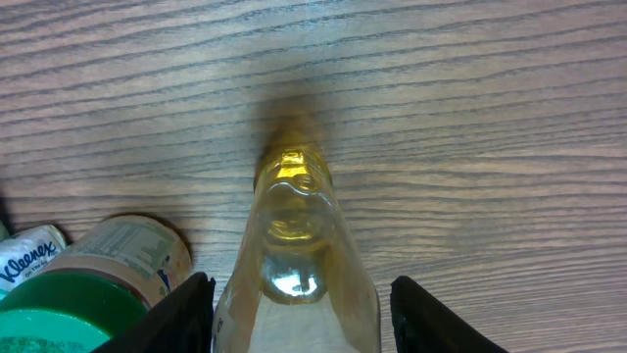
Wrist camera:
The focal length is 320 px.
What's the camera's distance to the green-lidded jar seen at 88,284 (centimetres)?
12.9 cm.
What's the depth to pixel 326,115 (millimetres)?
184 mm.
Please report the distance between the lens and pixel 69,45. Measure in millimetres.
163 mm.
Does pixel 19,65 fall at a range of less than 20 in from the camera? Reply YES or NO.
YES.
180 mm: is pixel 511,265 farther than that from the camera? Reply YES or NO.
YES.
